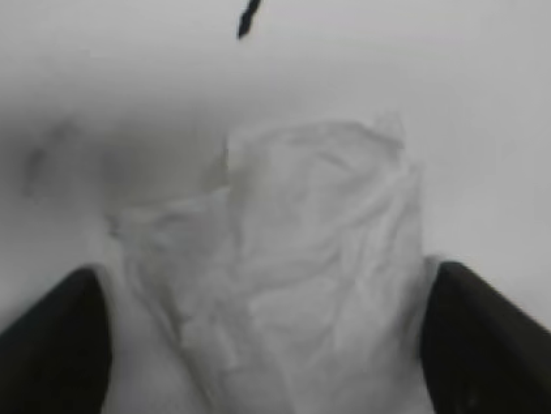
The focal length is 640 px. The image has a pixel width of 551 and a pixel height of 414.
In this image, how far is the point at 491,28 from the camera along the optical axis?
11.2 cm

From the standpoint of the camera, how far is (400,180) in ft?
0.354

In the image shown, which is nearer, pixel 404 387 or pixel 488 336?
pixel 488 336

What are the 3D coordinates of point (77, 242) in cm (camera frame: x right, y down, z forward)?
(-3.6, 0.6, 11.7)

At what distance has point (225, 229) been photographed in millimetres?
103

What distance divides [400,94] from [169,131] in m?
0.041

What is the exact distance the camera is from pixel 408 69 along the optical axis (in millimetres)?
113

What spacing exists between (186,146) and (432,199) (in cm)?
4.6

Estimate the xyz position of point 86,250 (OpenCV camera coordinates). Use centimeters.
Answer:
(-3.4, 0.8, 11.6)

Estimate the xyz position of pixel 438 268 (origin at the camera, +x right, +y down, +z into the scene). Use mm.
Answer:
(30, 11, 118)

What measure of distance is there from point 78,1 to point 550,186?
0.090 metres

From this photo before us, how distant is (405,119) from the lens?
0.113 m

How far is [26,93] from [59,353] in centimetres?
4.5

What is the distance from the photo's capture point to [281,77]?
0.362 ft

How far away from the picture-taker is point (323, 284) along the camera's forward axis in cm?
10.5

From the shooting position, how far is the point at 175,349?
11.9cm

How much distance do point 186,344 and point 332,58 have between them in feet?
0.178

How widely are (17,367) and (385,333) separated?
0.059 meters

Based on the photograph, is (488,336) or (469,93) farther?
(469,93)

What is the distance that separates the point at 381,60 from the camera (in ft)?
0.367

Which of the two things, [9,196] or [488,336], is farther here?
[9,196]
